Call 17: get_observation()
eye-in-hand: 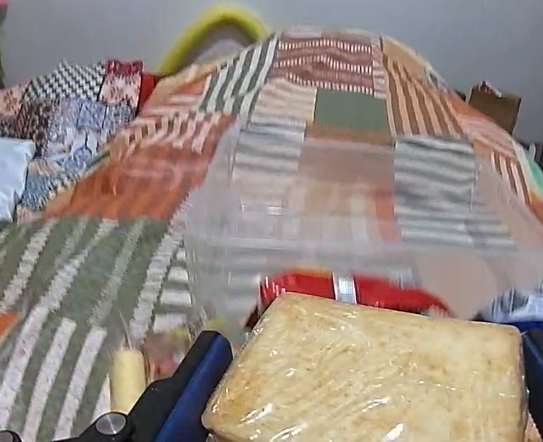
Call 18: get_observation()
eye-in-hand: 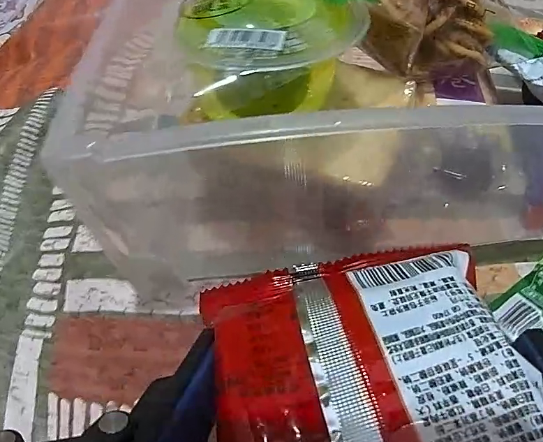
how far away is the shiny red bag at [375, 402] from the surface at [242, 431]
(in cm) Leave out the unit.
3
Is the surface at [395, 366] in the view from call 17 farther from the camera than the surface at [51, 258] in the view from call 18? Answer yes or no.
no
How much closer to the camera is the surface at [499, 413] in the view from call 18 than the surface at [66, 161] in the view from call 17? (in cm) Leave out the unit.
80
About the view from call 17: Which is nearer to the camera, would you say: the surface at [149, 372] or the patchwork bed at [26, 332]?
surface at [149, 372]
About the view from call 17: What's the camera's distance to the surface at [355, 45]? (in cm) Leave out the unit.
73
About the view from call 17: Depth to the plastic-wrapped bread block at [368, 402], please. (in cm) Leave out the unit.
9
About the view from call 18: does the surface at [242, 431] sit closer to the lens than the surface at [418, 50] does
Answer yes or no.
yes
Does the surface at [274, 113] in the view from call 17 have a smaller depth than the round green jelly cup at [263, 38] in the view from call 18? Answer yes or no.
no
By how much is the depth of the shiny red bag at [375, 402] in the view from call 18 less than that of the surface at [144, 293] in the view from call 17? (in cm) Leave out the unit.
23
